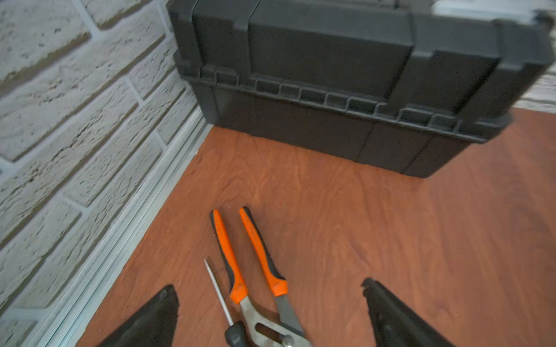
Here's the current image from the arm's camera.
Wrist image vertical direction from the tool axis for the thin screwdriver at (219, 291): down
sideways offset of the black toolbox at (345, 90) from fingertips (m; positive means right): 0.09
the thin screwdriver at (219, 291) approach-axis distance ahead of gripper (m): 0.09
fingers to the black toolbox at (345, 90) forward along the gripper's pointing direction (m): 0.19
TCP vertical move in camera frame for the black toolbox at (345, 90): up
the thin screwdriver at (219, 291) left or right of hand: left
